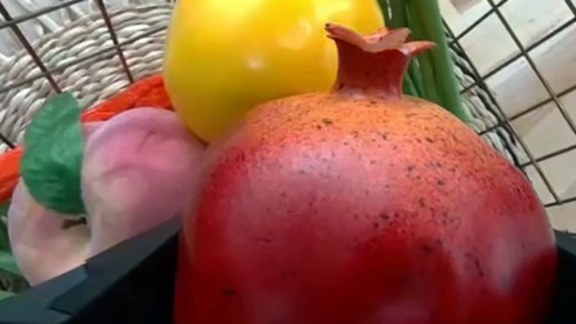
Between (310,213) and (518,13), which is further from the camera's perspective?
(518,13)

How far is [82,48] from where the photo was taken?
0.709 feet

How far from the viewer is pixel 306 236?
0.066 metres

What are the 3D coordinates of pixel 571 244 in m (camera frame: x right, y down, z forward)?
(0.058, 0.017, 0.081)

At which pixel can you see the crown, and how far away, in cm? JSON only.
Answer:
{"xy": [373, 53], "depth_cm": 8.4}

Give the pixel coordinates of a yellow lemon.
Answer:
(255, 29)

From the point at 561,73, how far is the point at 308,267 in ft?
0.980

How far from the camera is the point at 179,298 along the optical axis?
0.078m

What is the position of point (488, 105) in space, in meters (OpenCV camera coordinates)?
(0.129, -0.036, 0.258)

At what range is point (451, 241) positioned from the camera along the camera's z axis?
0.065 m

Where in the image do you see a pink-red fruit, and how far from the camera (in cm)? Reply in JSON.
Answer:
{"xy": [139, 176], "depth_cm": 12.7}

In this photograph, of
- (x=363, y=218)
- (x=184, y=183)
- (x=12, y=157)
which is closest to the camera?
(x=363, y=218)

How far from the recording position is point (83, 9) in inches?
8.64

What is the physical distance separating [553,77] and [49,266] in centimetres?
31.1

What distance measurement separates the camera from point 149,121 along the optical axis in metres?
0.137

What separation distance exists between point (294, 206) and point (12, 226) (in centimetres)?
12.0

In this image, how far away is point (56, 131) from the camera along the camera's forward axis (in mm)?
142

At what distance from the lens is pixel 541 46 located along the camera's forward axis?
0.927ft

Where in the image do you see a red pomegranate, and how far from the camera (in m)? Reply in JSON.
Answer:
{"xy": [357, 235], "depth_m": 0.064}

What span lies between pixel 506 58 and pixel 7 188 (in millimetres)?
289

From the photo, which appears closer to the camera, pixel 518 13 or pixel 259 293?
pixel 259 293
